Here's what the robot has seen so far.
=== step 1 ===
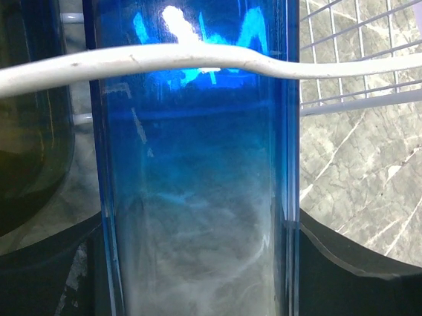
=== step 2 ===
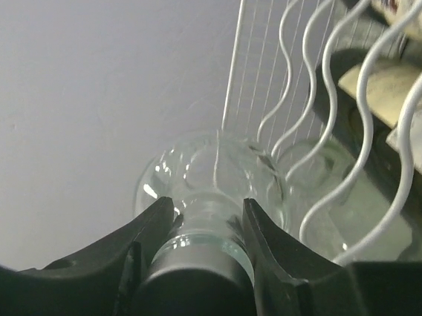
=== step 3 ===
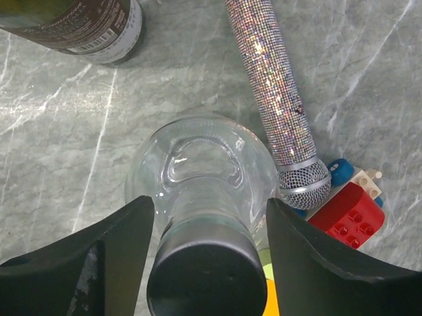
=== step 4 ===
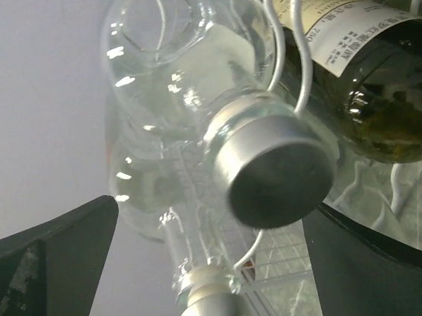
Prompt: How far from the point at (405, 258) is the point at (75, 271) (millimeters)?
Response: Approximately 100 mm

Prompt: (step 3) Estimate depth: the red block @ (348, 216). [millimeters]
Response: Approximately 270 mm

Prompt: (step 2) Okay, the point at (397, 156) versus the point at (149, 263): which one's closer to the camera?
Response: The point at (149, 263)

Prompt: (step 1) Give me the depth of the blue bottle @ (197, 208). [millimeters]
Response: Approximately 92 mm

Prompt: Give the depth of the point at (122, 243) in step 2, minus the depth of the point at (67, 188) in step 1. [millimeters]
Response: -60 mm

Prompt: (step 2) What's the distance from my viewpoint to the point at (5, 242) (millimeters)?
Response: Approximately 460 mm

